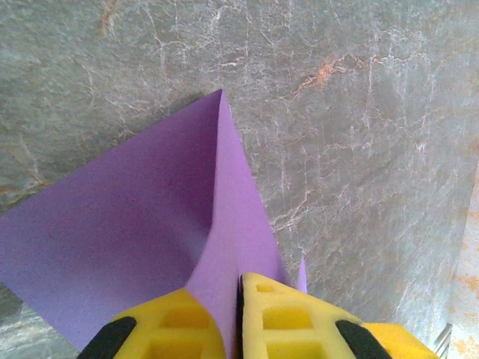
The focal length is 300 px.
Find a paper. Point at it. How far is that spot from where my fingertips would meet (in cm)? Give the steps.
Where the fingertips would meet: pixel (239, 289), depth ≈ 9.4 cm
Paper: pixel (162, 216), depth ≈ 10.9 cm
Forward = object depth − fingertip depth = 10.9 − 9.4 = 1.5 cm
Right of the fingertips ≈ -2.9 cm
Down from the fingertips ≈ -2.1 cm
Total distance = √(forward² + right² + down²) = √(1.5² + (-2.9)² + (-2.1)²) = 3.9 cm
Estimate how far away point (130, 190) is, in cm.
10.1
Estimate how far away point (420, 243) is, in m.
0.37
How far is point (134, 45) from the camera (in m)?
0.10
